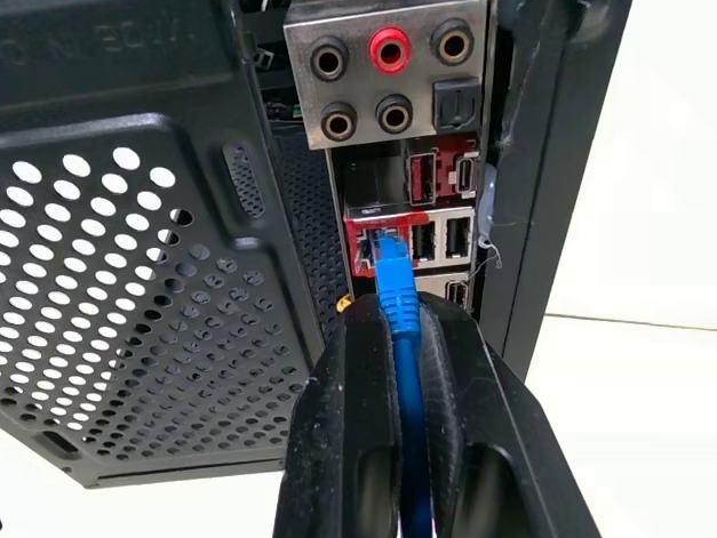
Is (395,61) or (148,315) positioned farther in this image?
(148,315)

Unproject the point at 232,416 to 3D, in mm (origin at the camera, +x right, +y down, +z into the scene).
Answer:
(-46, 55, 165)

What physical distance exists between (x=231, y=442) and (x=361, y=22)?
15.6 cm

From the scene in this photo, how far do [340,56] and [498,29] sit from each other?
3.2 cm

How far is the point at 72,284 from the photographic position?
11.6cm

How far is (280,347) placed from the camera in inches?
5.55

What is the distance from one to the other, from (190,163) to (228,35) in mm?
28

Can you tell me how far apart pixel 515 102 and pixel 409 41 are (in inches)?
1.00

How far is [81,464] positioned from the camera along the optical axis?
7.12 inches

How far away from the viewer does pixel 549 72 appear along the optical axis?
0.296 ft

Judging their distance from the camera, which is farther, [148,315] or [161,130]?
[148,315]

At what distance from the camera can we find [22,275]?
4.45 inches

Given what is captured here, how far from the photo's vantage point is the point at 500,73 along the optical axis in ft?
0.307

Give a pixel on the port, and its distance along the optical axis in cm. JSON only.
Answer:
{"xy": [366, 251], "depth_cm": 12.1}

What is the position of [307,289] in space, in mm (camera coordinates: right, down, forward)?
(-14, 6, 124)

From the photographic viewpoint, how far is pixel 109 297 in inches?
4.73

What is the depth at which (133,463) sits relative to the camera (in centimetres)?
18.1

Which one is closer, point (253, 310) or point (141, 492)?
point (253, 310)
